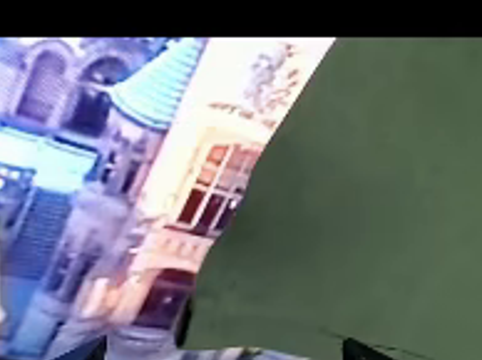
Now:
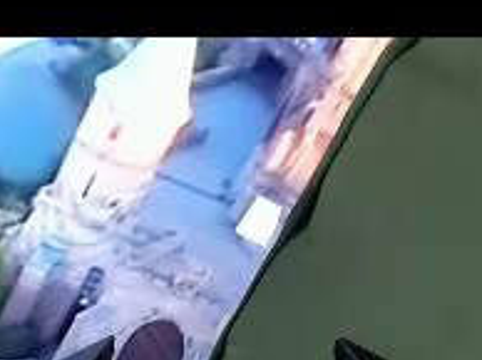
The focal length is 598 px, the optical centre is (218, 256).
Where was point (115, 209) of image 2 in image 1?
moved
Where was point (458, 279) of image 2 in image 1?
out of view
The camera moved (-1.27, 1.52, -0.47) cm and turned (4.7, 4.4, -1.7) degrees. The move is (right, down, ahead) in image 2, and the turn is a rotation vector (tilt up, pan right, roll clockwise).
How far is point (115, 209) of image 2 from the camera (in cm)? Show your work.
In image 1: it moved, so can't triangulate
Estimated depth ≈ 22.7 cm
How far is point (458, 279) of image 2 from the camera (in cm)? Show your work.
In image 1: out of view, so can't triangulate
Estimated depth ≈ 34.2 cm
